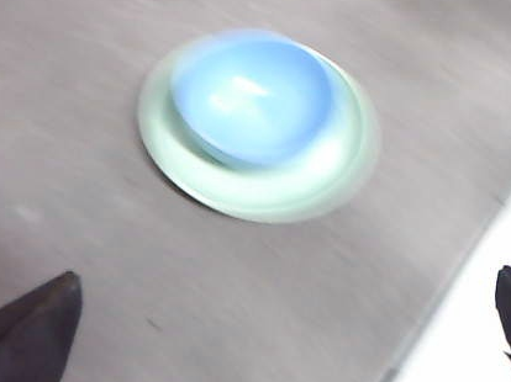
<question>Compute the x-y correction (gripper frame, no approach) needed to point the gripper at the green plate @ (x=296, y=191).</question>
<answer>0.2 inches to the right, 5.2 inches down.</answer>
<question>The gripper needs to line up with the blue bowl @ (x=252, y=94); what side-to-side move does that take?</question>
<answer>1.5 inches to the left.</answer>
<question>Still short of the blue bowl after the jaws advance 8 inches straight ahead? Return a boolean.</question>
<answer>True</answer>
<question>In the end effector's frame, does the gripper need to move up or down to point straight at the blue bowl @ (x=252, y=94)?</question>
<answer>Down.</answer>
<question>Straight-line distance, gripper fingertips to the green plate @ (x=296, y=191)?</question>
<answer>About 14.1 inches.</answer>
